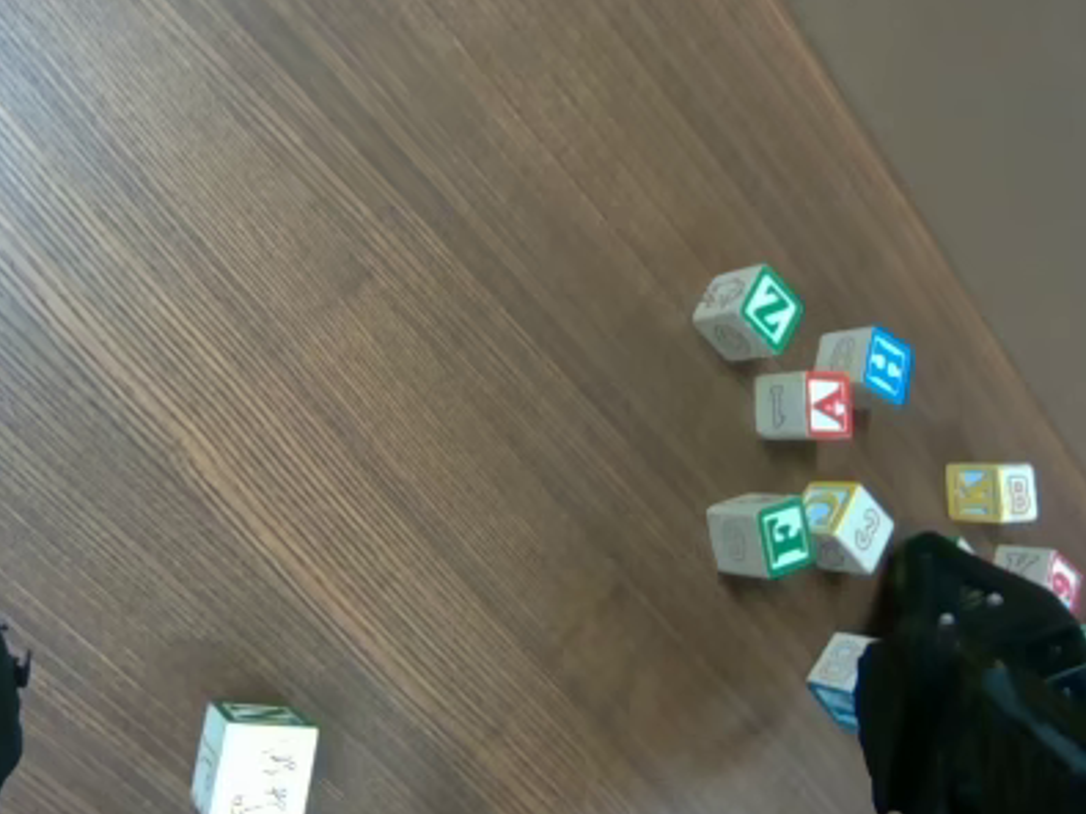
Give me the range from the camera to the pale cube at x=848, y=518. -> About 0.39 m
Does a 0.07 m opening suffice to grasp the green-faced cube at x=762, y=545 across its width? Yes or no? -> Yes
Estimate the distance between the camera and the green-faced cube at x=762, y=545. -> About 0.37 m
